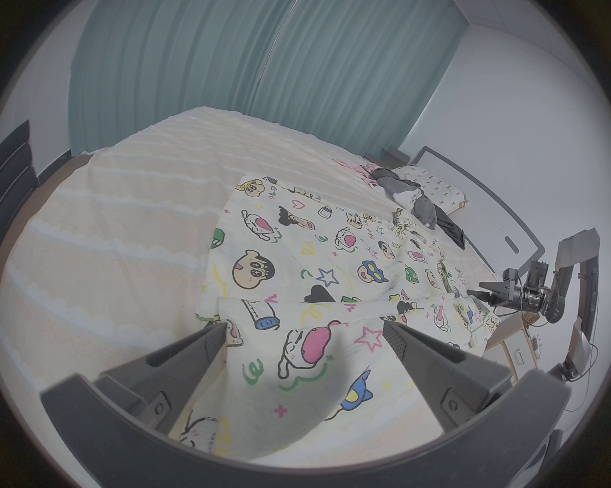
Input: Tell me the distance from the viewpoint to the surface at (x=192, y=367).
A) 0.05 meters
B) 0.04 meters
C) 0.08 meters
D) 0.12 meters
Output: A
Input: For the surface at (x=272, y=104) and the surface at (x=197, y=326), whose distance to the camera is larger?
A) the surface at (x=272, y=104)
B) the surface at (x=197, y=326)
Output: A
Input: If I drew a straight line from the surface at (x=237, y=227) to the surface at (x=420, y=144), how long would it be?
A) 3.08 meters
B) 2.17 meters
Output: B
Input: Which of the surface at (x=159, y=296) or the surface at (x=244, y=216) is the shorter distance from the camera?
A) the surface at (x=159, y=296)
B) the surface at (x=244, y=216)
Output: A
Input: If you measured from the camera, would the surface at (x=420, y=144) or the surface at (x=237, y=227) be closer?
A) the surface at (x=237, y=227)
B) the surface at (x=420, y=144)
Output: A
Input: How far apart are the surface at (x=192, y=367) and the surface at (x=197, y=326) in real space, point to point?
A) 0.12 meters
B) 0.06 meters
Output: B
